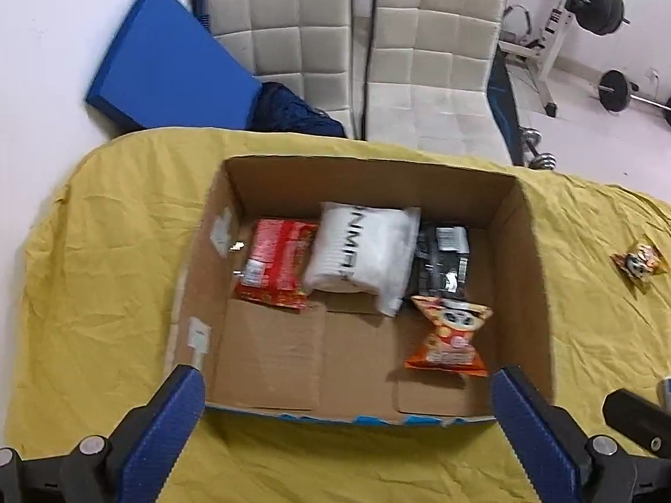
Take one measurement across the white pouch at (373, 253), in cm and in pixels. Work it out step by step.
Physical size ≈ 10.6 cm
Edges: (316, 237), (411, 264)
Apparent size = √((411 − 316)² + (264 − 237)²) = 99 px
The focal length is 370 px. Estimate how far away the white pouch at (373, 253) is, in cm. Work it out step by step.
Distance from the camera = focal length × physical size / apparent size = 370 × 10.6 / 99 = 39.6 cm
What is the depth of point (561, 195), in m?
0.496
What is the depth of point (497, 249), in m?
0.415
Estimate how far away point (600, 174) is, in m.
1.534
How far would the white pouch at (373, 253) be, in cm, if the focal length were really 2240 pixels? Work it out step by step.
Distance from the camera = focal length × physical size / apparent size = 2240 × 10.6 / 99 = 239.8 cm
